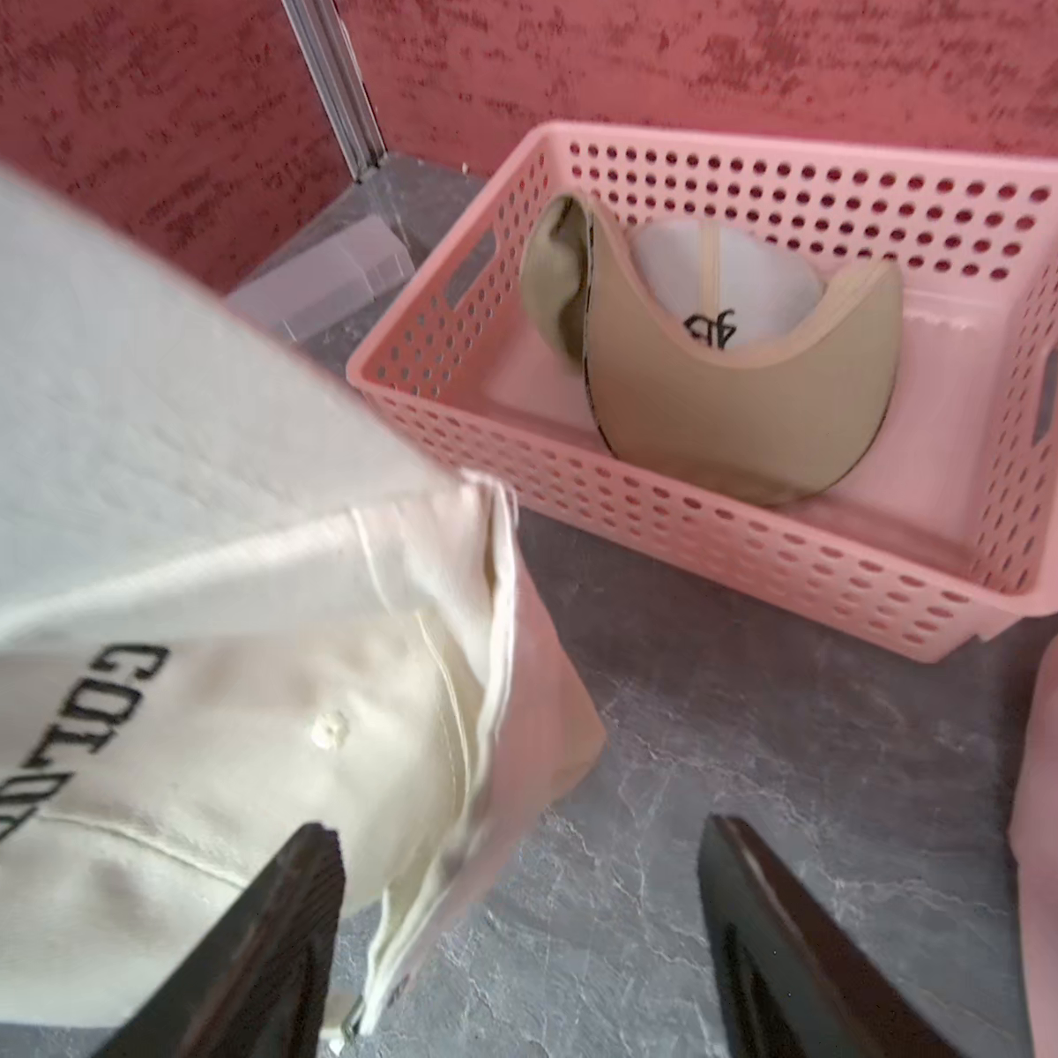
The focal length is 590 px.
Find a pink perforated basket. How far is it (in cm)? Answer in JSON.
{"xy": [937, 548], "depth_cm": 30.1}
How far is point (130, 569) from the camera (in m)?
0.07
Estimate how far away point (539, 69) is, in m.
0.48
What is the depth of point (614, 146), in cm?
42.3
